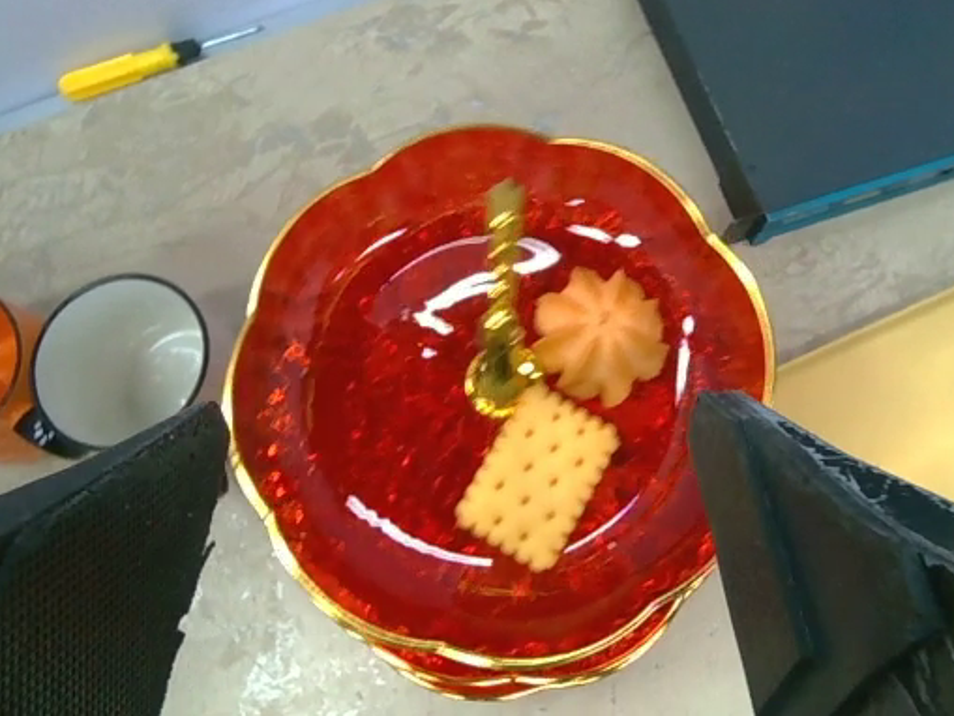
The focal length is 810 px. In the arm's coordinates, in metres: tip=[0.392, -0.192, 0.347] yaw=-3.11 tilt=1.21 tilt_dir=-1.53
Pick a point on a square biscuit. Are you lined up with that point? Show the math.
Square biscuit: at (538, 477)
Spot straight below the gripper: (494, 480)
Error right in the image ≈ 0.013 m
Error up in the image ≈ 0.001 m
Image right, in the arm's axes = (cos(yaw), sin(yaw)) = (cos(-3.11), sin(-3.11)) = (-1.000, -0.032)
Image up, in the arm's axes = (-sin(yaw), cos(yaw)) = (0.032, -1.000)
Move = error right · image right + error up · image up = 0.013 · (-1.000, -0.032) + 0.001 · (0.032, -1.000) = (-0.013, -0.001) m
Goal = tip + move = (0.392, -0.192) + (-0.013, -0.001) = (0.379, -0.193) m
Distance to move = √((-0.013)² + (-0.001)²) = 0.013 m
Lined up (within 0.02 m)? 0.013 < 0.02, so yes
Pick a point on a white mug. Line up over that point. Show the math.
White mug: at (124, 336)
Spot straight below the gripper: (494, 480)
Error right in the image ≈ -0.210 m
Error up in the image ≈ 0.098 m
Image right, in the arm's axes = (cos(yaw), sin(yaw)) = (cos(-3.11), sin(-3.11)) = (-1.000, -0.032)
Image up, in the arm's axes = (-sin(yaw), cos(yaw)) = (0.032, -1.000)
Move = error right · image right + error up · image up = -0.210 · (-1.000, -0.032) + 0.098 · (0.032, -1.000) = (0.213, -0.091) m
Goal = tip + move = (0.392, -0.192) + (0.213, -0.091) = (0.605, -0.283) m
Distance to move = √(0.213² + (-0.091)²) = 0.232 m
Lined up before the move (within 0.02 m)? 0.232 ≥ 0.02, so no
